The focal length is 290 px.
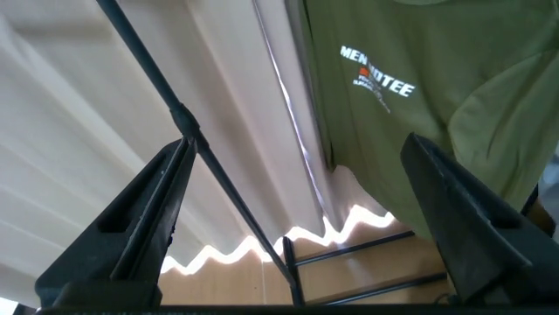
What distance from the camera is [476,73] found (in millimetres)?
264

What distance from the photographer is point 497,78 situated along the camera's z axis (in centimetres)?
25.1

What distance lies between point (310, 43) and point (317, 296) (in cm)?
89.0

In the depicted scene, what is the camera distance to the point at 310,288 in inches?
41.03

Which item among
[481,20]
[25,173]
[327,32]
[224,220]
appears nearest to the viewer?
[481,20]

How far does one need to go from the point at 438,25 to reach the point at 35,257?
1.463 metres

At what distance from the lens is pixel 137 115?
0.618m

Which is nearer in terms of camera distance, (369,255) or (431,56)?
(431,56)

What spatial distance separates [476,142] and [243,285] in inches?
41.01

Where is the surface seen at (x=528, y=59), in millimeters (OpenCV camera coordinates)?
(199, -78, 224)

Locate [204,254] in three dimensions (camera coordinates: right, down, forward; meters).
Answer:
(-0.315, 0.418, 1.242)

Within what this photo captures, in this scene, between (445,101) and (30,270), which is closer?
(445,101)

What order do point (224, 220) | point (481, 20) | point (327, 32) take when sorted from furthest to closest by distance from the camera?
point (224, 220) → point (327, 32) → point (481, 20)

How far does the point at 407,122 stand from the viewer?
0.381 m

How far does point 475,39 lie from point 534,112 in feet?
0.258

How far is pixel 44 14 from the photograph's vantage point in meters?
0.450

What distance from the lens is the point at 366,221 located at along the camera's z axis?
1.106 meters

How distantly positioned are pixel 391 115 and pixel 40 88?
0.644 meters

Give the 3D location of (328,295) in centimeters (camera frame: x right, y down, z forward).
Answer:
(18.3, 48.5, 100.8)

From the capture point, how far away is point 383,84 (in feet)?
1.242

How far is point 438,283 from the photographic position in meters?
0.918

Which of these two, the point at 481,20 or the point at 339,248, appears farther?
the point at 339,248

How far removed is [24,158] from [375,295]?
1.087m
